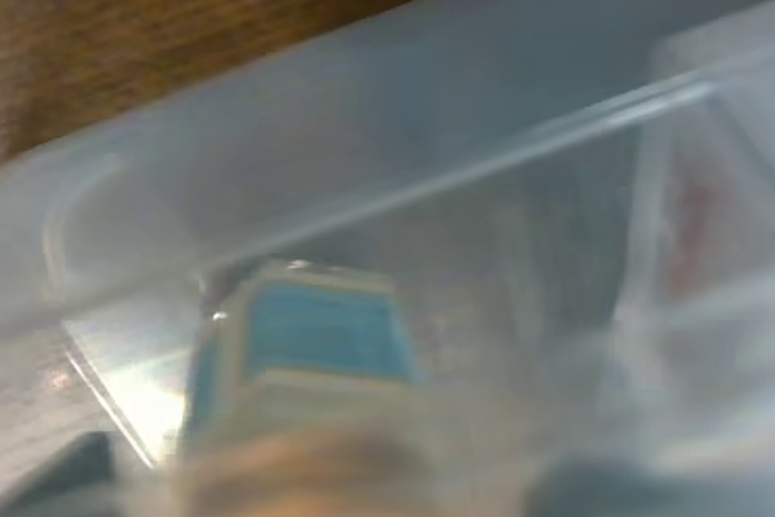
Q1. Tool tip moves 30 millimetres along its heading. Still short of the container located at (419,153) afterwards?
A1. yes

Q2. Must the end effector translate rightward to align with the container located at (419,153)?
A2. yes

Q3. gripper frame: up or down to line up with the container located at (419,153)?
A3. up

